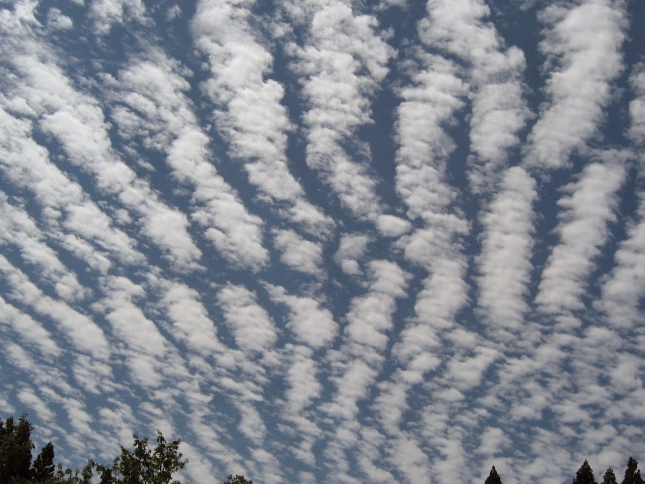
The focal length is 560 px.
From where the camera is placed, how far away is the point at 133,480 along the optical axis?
162ft

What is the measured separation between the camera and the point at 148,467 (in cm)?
5012

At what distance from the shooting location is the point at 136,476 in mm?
49532

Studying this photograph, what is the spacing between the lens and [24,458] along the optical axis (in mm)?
52699

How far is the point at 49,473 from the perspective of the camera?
7784 centimetres

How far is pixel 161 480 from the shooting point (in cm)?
5011

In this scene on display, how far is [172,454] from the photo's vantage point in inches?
2019

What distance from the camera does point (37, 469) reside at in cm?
7787

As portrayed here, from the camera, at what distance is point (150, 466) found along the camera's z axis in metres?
50.2
